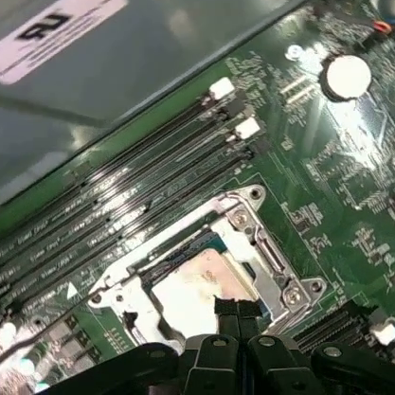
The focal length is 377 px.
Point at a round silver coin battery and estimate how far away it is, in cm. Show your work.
Location: (345, 75)
Edge pixels: (319, 80), (371, 75)
Apparent size = sqrt((371 - 319)^2 + (80 - 75)^2) = 52 px
Real size: about 2.4 cm
Depth = focal length * real size / apparent size = 377 * 2.4 / 52 = 17.4 cm
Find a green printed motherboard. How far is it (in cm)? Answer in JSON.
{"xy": [367, 178], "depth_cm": 18.5}
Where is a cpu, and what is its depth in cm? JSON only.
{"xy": [197, 289], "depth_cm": 18.0}
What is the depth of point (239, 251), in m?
0.18
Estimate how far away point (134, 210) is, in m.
0.18
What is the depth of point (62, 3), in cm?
6.3
